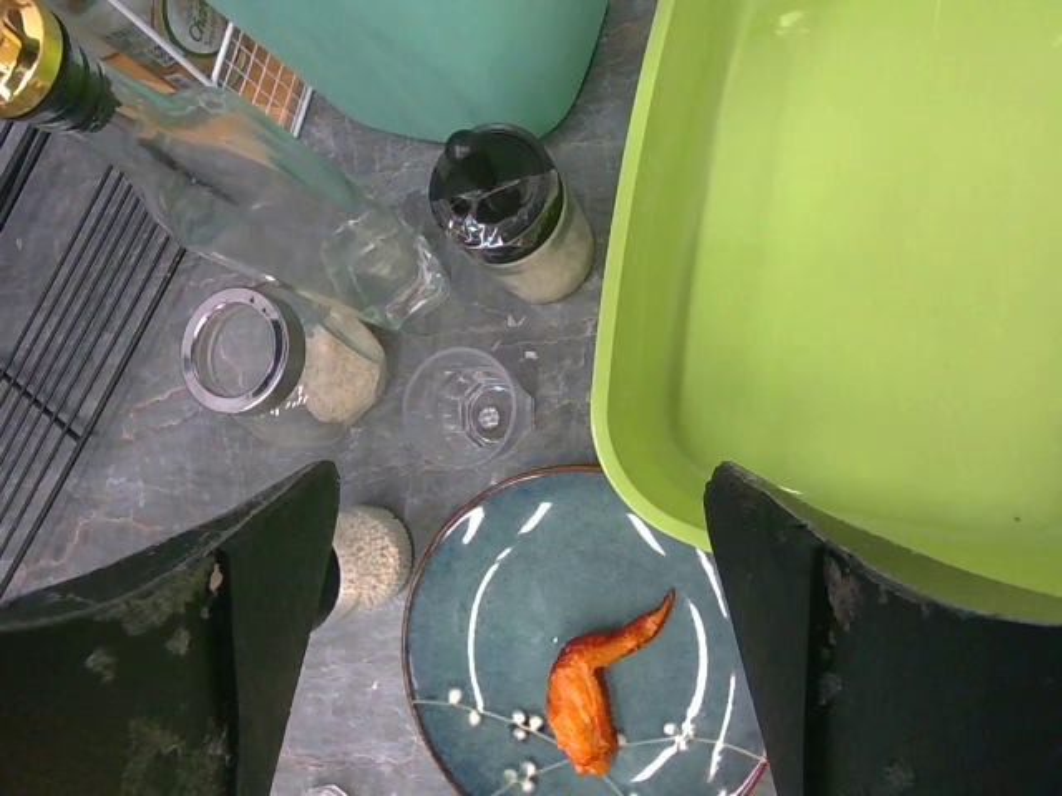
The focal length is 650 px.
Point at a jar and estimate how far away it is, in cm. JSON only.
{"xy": [286, 364], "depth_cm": 33.3}
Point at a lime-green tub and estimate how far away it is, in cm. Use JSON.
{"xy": [832, 305], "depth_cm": 35.9}
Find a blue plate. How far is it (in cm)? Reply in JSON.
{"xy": [543, 563], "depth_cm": 38.2}
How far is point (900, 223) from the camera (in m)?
0.354
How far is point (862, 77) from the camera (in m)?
0.365
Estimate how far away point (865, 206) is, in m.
0.359
